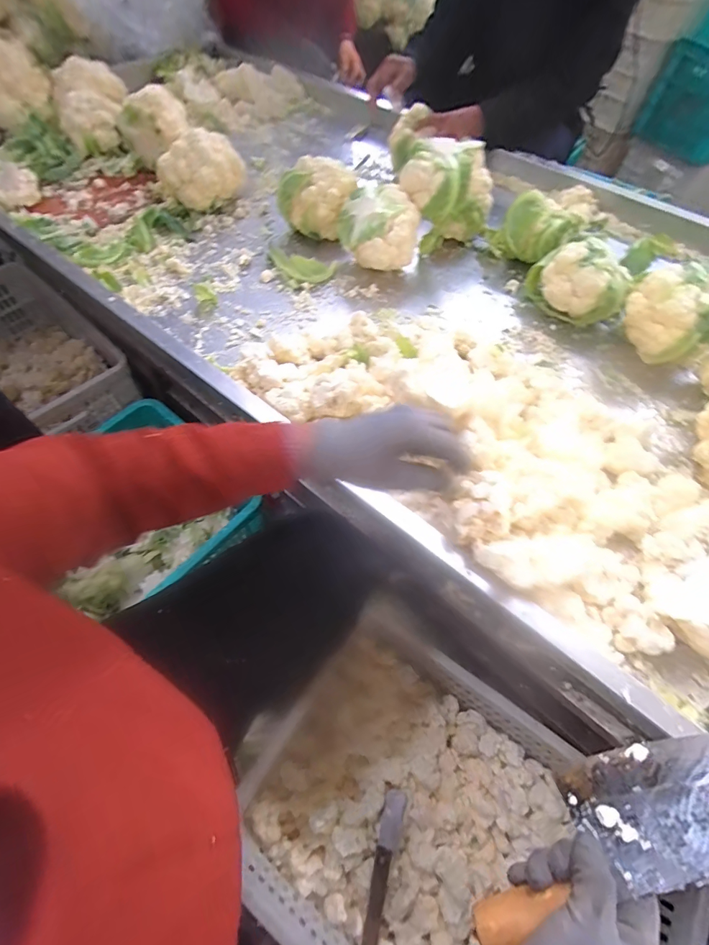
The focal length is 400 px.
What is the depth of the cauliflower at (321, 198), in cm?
89.1
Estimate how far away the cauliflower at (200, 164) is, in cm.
92.3
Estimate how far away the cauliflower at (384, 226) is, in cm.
83.1
